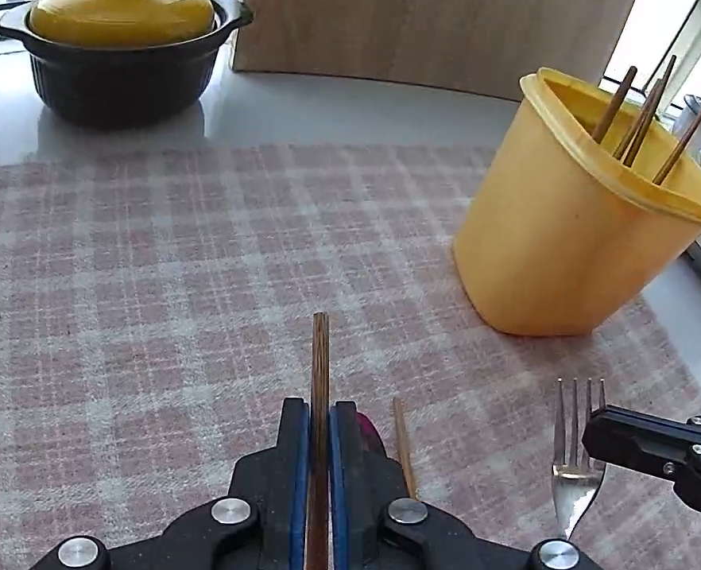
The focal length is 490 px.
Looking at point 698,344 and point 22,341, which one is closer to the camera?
point 22,341

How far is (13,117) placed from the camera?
30.2cm

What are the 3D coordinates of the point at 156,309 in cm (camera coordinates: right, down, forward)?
(-10.2, 1.3, 24.3)

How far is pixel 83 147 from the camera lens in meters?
0.304

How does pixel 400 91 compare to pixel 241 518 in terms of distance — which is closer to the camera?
pixel 241 518

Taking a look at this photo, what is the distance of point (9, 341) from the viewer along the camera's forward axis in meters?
0.201

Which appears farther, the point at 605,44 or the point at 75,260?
the point at 605,44

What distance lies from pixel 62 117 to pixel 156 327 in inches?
7.96

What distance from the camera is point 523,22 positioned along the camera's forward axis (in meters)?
0.517

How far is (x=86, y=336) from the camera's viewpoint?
0.720 ft

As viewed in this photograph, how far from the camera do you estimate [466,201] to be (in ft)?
1.298

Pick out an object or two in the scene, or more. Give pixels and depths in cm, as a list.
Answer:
- fork [574, 465]: 18.4 cm
- yellow holder [568, 234]: 24.1 cm

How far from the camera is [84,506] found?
0.558 feet

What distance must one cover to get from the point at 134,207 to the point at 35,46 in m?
0.139

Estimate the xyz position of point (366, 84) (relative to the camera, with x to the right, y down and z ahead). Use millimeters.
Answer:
(20, -213, 491)

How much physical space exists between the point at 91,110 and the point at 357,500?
1.085ft

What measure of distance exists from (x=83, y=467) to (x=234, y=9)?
0.349 metres

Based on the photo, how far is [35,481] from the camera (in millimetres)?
167
